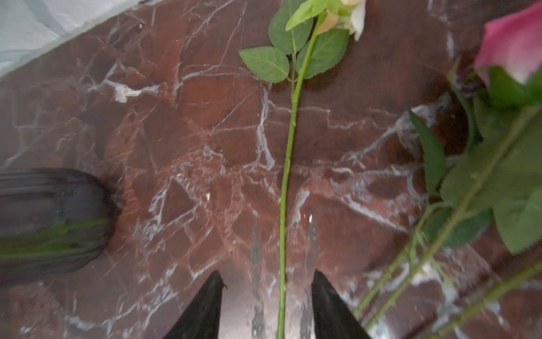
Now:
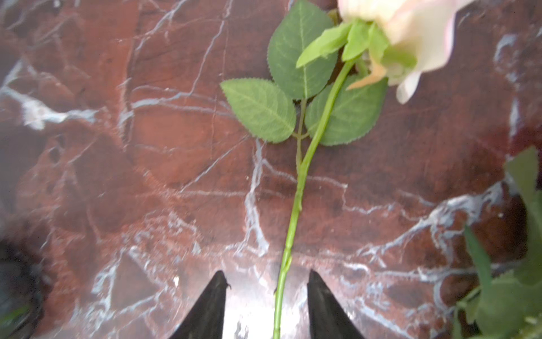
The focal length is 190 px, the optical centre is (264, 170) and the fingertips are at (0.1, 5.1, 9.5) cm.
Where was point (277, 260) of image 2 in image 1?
[281, 172]
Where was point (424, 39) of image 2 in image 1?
out of view
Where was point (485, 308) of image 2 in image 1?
[447, 186]
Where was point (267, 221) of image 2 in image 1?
[273, 143]
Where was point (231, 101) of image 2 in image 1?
[246, 61]
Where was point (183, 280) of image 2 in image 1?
[213, 195]
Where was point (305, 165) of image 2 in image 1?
[296, 95]
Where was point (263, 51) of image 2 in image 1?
[266, 31]
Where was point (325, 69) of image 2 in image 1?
[305, 31]
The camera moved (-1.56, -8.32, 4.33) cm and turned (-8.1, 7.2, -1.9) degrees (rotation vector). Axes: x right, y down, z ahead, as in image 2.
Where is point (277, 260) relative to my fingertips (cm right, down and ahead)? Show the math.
In image 1: (281, 172)
Lens distortion: small
With the camera's turn undone = (281, 172) rotated by (8.1, -7.2, 1.9) degrees = (257, 145)
Disparity in y = 145 - 260 = -115 px
Pixels from centre = 145 - 170 = -25 px
Depth = (focal length * move down - pixels from centre * move ahead) / disparity = (190 * (-8.32) - (-25) * 4.33) / (-115) = (-1580.8 - (-108.25)) / (-115) = -1472.55 / (-115) = 12.8 cm
Right of the camera ≈ 0.9 cm
Down from the camera ≈ 5.6 cm
Offset = (right, down, depth) - fingertips = (0.9, 5.6, 12.8) - (0.1, 5.1, 9.5) = (0.8, 0.5, 3.3) cm
Between the fingers? no
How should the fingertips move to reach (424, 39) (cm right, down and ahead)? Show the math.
In image 1: out of view, so can't triangulate
Depth by eye ≈ 8.9 cm
Right of the camera ≈ 7.4 cm
Down from the camera ≈ -5.7 cm
Offset = (right, down, depth) - fingertips = (7.4, -5.7, 8.9) - (0.1, 5.1, 9.5) = (7.3, -10.8, -0.6) cm
Between the fingers? no
